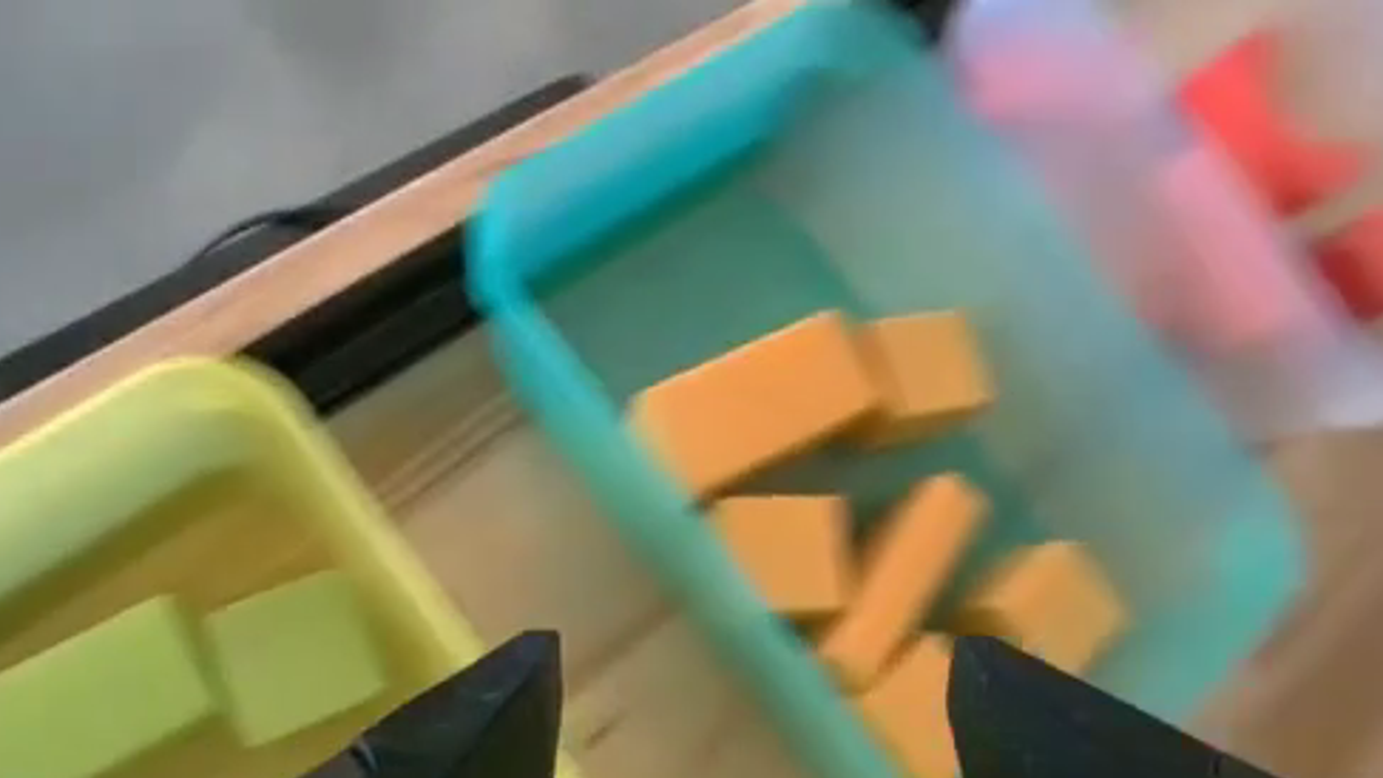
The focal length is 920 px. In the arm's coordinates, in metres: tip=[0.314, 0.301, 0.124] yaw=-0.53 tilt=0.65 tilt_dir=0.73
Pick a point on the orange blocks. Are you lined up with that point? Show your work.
Orange blocks: pixel (751, 404)
Going straight down, the gripper lands at: (610, 729)
Error right in the image ~ 0.029 m
Error up in the image ~ 0.079 m
Image right, in the arm's axes = (cos(yaw), sin(yaw)) = (cos(-0.53), sin(-0.53)) = (0.863, -0.506)
Image up, in the arm's axes = (-sin(yaw), cos(yaw)) = (0.506, 0.863)
Move = error right * image right + error up * image up = 0.029 * (0.863, -0.506) + 0.079 * (0.506, 0.863) = (0.065, 0.054) m
New position = tip + move = (0.314, 0.301) + (0.065, 0.054) = (0.379, 0.355) m
Length of the move = sqrt(0.065**2 + 0.054**2) = 0.085 m
Lined up (within 0.02 m)? 0.085 >= 0.02, so no
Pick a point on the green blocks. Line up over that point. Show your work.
Green blocks: pixel (112, 708)
Going straight down, the gripper lands at: (610, 729)
Error right in the image ~ -0.113 m
Error up in the image ~ 0.003 m
Image right, in the arm's axes = (cos(yaw), sin(yaw)) = (cos(-0.53), sin(-0.53)) = (0.863, -0.506)
Image up, in the arm's axes = (-sin(yaw), cos(yaw)) = (0.506, 0.863)
Move = error right * image right + error up * image up = -0.113 * (0.863, -0.506) + 0.003 * (0.506, 0.863) = (-0.096, 0.060) m
New position = tip + move = (0.314, 0.301) + (-0.096, 0.060) = (0.218, 0.361) m
Length of the move = sqrt((-0.096)**2 + 0.060**2) = 0.113 m
Already lined up (within 0.02 m)? 0.113 >= 0.02, so no
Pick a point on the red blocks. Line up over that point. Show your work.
Red blocks: pixel (1236, 103)
Going straight down, the gripper lands at: (610, 729)
Error right in the image ~ 0.205 m
Error up in the image ~ 0.207 m
Image right, in the arm's axes = (cos(yaw), sin(yaw)) = (cos(-0.53), sin(-0.53)) = (0.863, -0.506)
Image up, in the arm's axes = (-sin(yaw), cos(yaw)) = (0.506, 0.863)
Move = error right * image right + error up * image up = 0.205 * (0.863, -0.506) + 0.207 * (0.506, 0.863) = (0.282, 0.075) m
New position = tip + move = (0.314, 0.301) + (0.282, 0.075) = (0.596, 0.376) m
Length of the move = sqrt(0.282**2 + 0.075**2) = 0.292 m
Already lined up (within 0.02 m)? 0.292 >= 0.02, so no
